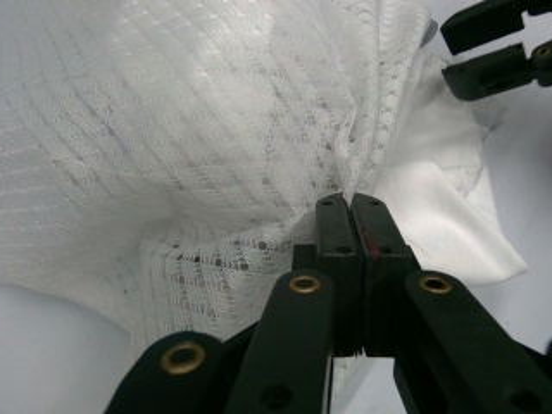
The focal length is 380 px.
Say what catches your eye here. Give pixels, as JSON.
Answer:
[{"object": "mesh", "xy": [230, 173]}]

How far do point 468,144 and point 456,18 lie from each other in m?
0.073

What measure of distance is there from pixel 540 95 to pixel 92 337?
33.1cm

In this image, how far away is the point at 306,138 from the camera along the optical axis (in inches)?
4.74

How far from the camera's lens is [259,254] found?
120mm

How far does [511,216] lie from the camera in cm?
21.4

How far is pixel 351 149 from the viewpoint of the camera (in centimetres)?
12.2

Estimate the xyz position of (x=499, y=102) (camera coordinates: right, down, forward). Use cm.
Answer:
(16.3, -7.6, 25.8)

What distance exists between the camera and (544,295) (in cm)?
19.6

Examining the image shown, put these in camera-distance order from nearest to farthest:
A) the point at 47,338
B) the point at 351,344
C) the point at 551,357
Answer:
1. the point at 551,357
2. the point at 351,344
3. the point at 47,338

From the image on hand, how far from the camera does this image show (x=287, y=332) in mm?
60

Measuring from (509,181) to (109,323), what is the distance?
0.778 ft

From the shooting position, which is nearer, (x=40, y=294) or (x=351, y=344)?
(x=351, y=344)

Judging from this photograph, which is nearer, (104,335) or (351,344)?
(351,344)

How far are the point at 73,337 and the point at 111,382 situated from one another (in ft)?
0.082

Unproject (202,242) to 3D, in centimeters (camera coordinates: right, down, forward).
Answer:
(-2.5, 1.2, 13.3)

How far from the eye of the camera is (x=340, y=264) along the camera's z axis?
0.078m

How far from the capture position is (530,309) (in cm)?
19.1
